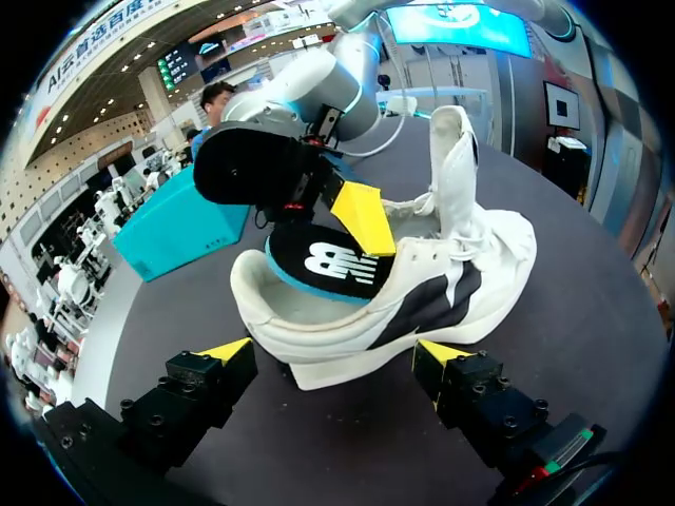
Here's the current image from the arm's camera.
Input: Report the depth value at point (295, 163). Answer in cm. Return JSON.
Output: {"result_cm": 15.1}
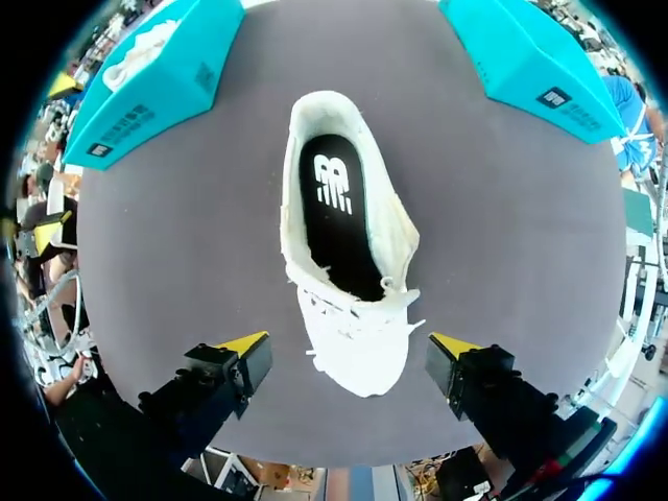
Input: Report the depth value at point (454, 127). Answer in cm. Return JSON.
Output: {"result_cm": 22.6}
